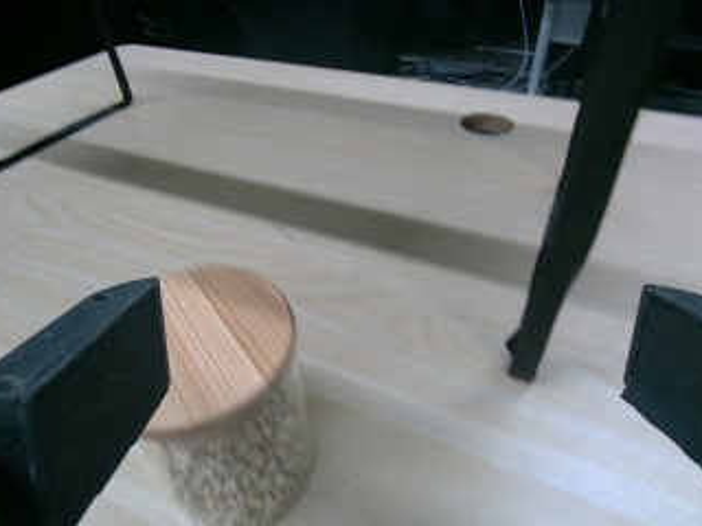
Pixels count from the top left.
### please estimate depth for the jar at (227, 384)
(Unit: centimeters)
about 13.6 cm

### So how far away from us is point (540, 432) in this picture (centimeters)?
about 21.4 cm

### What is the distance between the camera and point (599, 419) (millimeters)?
about 218 mm

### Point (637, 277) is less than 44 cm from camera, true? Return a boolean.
true

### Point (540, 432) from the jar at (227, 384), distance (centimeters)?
about 14.9 cm

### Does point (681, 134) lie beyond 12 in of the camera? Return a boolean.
true

